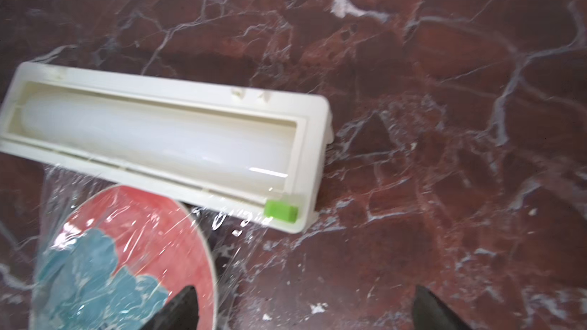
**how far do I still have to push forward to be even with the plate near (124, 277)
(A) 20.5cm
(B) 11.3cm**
(B) 11.3cm

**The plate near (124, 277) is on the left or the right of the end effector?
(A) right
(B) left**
(B) left

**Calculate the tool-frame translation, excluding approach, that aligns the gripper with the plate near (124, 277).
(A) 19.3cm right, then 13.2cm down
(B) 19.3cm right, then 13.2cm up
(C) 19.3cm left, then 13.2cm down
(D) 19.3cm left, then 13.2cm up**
(C) 19.3cm left, then 13.2cm down

